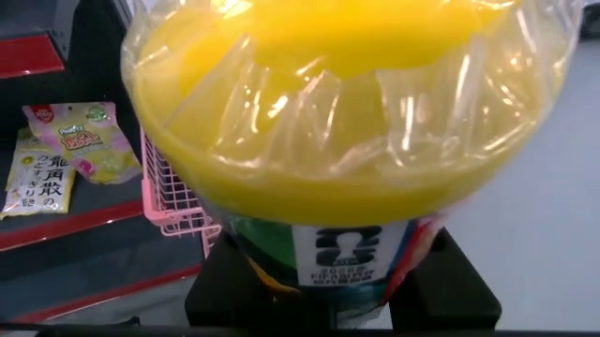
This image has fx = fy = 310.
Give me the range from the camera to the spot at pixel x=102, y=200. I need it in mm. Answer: 706 millimetres
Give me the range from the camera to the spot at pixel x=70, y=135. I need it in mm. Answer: 624 millimetres
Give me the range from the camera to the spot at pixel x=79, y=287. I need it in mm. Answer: 978 millimetres
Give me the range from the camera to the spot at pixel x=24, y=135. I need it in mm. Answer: 767 millimetres
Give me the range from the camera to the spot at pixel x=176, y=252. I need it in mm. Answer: 1045 millimetres
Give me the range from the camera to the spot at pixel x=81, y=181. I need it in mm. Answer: 724 millimetres
